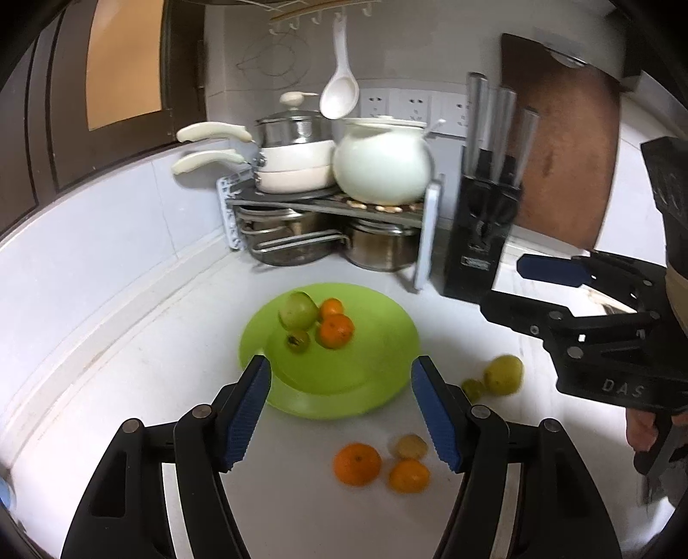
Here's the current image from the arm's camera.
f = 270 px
Between the surface at x=400, y=87 and the surface at x=194, y=424, the distance is 58.3 cm.
The surface at x=371, y=322 sits 35.8 cm from the camera.
When the surface at x=297, y=441 and the surface at x=194, y=424 are compared by camera distance, the farther is the surface at x=297, y=441.
The estimated distance from the surface at x=297, y=441 to the surface at x=426, y=246 is 29.4 cm.
The surface at x=426, y=246 has a depth from the camera of 35.3 cm.
The camera is separated from the surface at x=458, y=274 by 38.2 cm.
The surface at x=400, y=87 sits 40.1 cm from the camera.
Along the camera's viewing axis, the surface at x=344, y=285 is 40.6 cm out.
